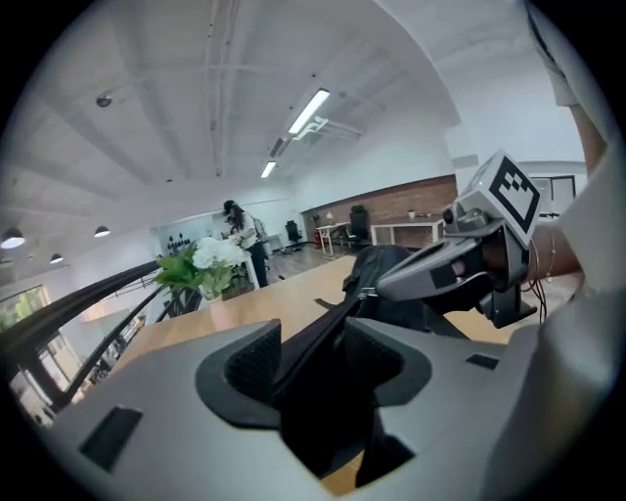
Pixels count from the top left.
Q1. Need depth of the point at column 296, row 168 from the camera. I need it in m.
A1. The camera is 4.962m from the point at column 296, row 168.

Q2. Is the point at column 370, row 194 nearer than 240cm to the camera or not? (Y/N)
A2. N.

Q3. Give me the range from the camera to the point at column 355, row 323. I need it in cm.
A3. 9.8cm or so.

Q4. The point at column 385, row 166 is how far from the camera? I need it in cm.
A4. Estimated at 257.6cm.

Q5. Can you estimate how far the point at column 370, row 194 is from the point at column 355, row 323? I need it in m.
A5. Around 3.552m, point to point.

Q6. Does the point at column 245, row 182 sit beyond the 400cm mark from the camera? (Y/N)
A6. Y.

